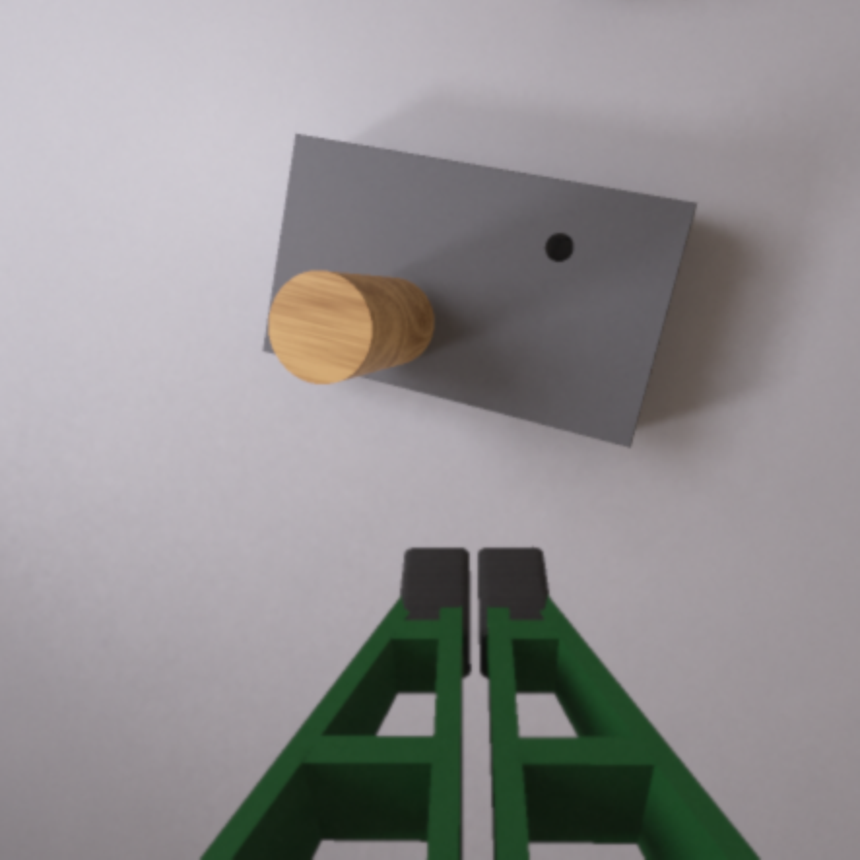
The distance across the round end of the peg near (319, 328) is 3.4 centimeters.
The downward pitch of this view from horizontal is 69°.
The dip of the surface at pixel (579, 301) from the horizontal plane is 0°.
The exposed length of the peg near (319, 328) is 6.3 centimeters.
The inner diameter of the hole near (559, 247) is 1.0 centimeters.
